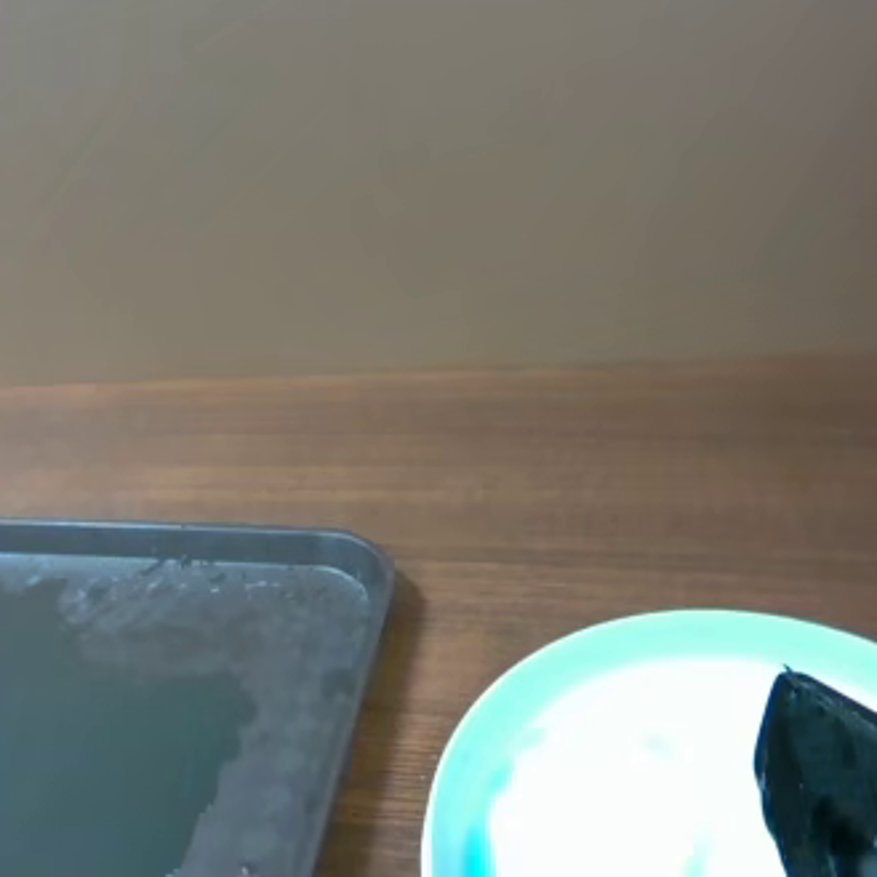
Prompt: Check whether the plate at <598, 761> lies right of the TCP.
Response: yes

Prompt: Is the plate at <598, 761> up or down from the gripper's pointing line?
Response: down

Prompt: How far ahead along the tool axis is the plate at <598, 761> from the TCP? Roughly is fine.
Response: 15 cm

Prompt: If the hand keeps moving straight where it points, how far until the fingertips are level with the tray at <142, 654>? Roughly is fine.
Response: 23 cm

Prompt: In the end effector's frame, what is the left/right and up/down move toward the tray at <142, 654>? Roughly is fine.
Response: left: 9 cm, down: 20 cm

